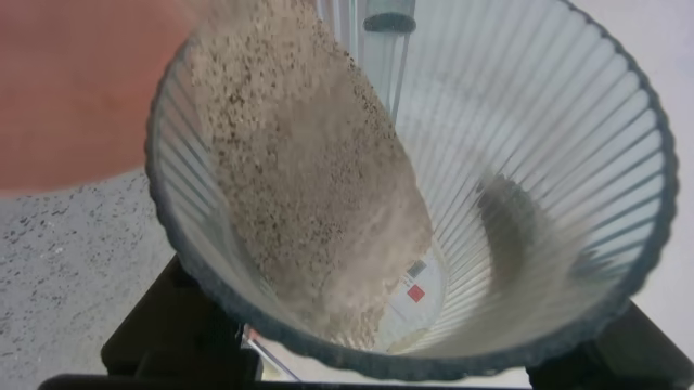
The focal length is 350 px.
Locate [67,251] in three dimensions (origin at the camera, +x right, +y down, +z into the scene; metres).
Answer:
(-0.173, 0.033, 0.217)

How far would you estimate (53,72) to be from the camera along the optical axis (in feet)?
0.35

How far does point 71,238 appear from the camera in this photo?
213 mm

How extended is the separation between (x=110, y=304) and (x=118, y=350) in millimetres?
290

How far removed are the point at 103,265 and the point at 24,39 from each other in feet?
0.66

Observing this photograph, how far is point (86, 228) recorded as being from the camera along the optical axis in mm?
218

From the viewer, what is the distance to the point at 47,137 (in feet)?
0.32

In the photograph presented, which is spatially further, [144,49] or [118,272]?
[118,272]

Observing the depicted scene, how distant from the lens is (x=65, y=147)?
0.10 meters

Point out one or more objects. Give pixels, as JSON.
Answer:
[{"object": "ribbed cup", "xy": [542, 172]}]

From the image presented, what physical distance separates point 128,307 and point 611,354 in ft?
1.22

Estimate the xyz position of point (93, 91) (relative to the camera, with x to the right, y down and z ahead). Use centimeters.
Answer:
(-8.0, -3.4, 11.1)

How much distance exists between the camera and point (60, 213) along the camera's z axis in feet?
0.64

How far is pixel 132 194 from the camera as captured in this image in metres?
0.23

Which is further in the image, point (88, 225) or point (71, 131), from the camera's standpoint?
point (88, 225)

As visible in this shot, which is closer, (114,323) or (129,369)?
(129,369)

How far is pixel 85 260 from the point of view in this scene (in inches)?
9.30

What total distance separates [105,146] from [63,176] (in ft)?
0.05
